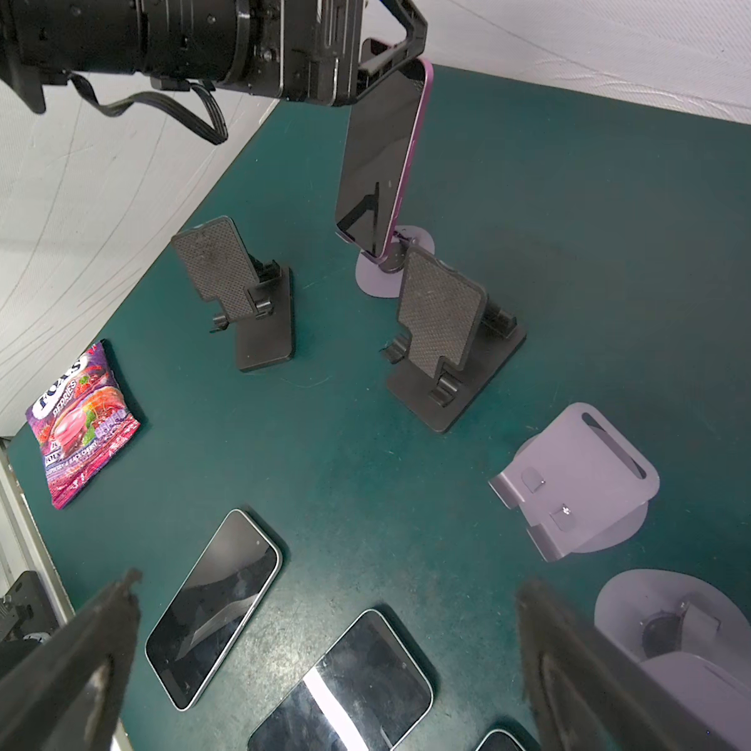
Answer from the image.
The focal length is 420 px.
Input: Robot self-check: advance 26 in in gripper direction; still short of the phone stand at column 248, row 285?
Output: no
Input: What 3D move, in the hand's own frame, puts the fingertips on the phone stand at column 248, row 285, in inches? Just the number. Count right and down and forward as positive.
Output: -2.8, 1.4, 13.4
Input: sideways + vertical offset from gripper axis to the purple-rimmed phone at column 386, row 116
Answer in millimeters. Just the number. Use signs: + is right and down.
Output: 50, -100
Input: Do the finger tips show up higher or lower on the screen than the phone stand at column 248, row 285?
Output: lower
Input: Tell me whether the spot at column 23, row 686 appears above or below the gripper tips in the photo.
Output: below
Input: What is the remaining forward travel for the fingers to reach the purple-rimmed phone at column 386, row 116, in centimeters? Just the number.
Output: 30.4
